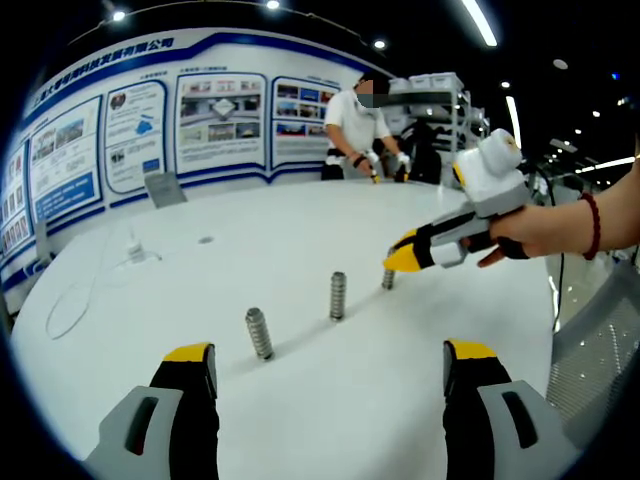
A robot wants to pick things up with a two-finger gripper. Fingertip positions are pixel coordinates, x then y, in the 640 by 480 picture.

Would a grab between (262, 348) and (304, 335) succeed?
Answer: No

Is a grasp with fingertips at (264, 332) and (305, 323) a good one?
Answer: No

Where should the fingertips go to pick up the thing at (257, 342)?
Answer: [[239, 342], [281, 332]]

